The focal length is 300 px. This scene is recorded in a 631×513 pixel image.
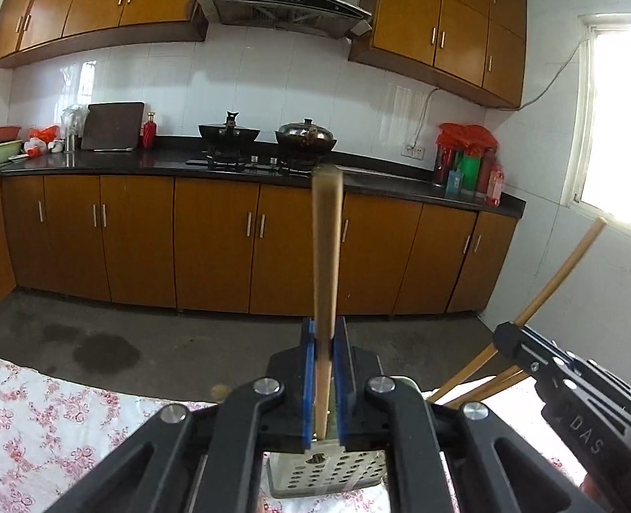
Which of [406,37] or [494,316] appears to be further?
[494,316]

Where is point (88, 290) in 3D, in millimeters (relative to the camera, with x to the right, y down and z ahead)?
(-1188, 183, 1254)

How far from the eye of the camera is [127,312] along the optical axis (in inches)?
53.39

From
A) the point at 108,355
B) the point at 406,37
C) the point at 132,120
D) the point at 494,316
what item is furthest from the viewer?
the point at 494,316

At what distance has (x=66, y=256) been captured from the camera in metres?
1.152

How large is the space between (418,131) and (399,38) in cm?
70.9

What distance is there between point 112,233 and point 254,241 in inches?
27.15

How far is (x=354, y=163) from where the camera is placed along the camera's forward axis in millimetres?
1816

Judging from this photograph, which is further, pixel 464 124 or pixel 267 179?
pixel 464 124

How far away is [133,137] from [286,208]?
105.9 cm

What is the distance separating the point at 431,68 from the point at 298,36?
79.6cm

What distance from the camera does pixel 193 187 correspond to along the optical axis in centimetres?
117.9

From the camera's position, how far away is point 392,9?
1.147 meters

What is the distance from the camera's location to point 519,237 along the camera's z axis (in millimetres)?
1567

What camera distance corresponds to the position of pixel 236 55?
143.6 cm

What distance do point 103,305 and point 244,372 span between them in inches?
35.58

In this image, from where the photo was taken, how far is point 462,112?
180.7 cm

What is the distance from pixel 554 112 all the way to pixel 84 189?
2.533 m

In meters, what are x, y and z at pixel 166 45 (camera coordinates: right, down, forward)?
(-0.896, -1.247, 1.315)

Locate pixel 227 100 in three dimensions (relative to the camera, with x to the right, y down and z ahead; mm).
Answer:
(-516, -899, 1538)

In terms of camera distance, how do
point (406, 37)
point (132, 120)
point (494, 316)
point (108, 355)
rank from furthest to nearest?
1. point (494, 316)
2. point (132, 120)
3. point (406, 37)
4. point (108, 355)

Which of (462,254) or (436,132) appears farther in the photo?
(436,132)

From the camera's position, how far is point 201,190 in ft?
3.911
